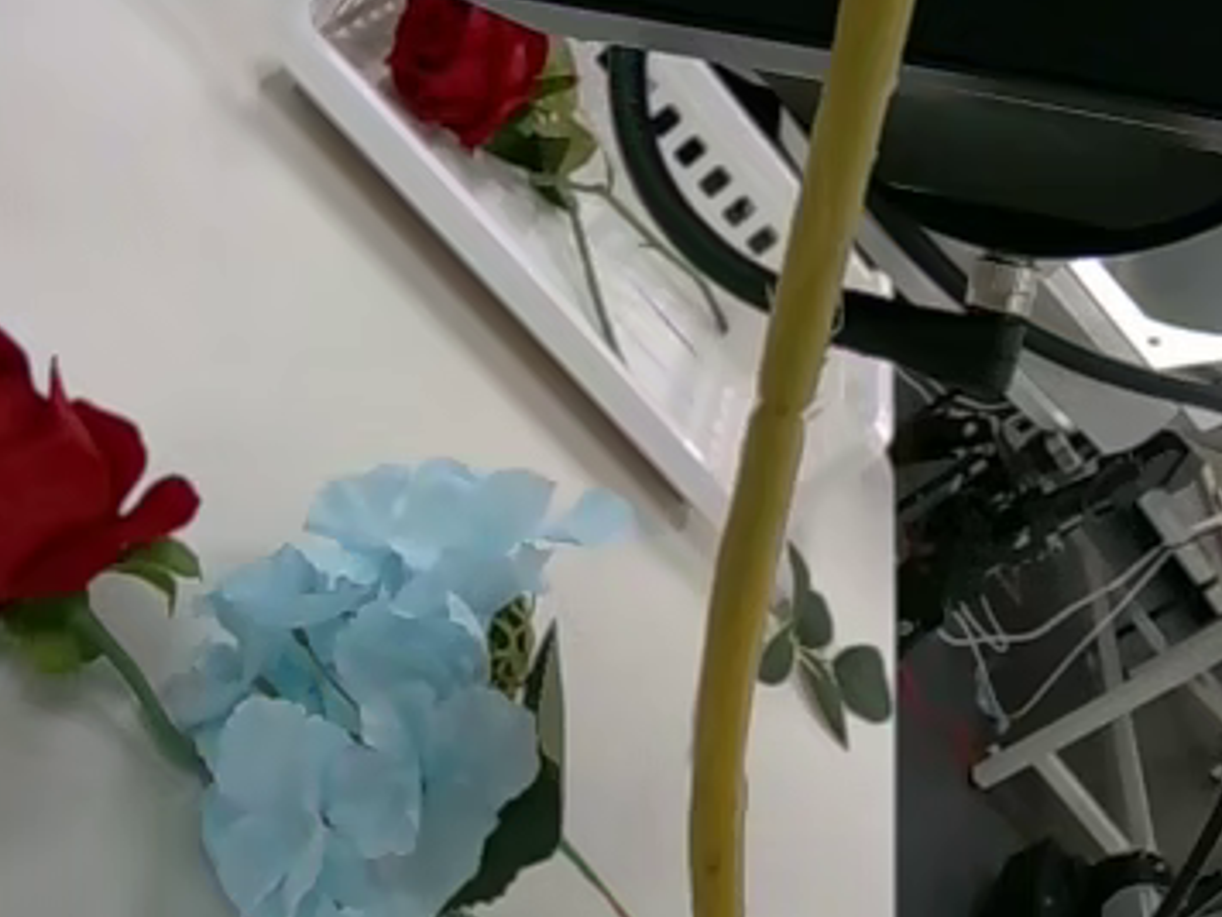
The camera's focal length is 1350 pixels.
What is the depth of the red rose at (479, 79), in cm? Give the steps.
Real size: about 7.0 cm
Opposite edges: (397, 42), (525, 100)
Apparent size = sqrt((525 - 397)^2 + (100 - 42)^2) = 141 px
Depth = focal length * real size / apparent size = 1350 * 7.0 / 141 = 67.0 cm
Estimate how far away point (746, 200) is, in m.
0.896
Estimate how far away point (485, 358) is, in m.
0.659
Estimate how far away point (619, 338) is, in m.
0.779
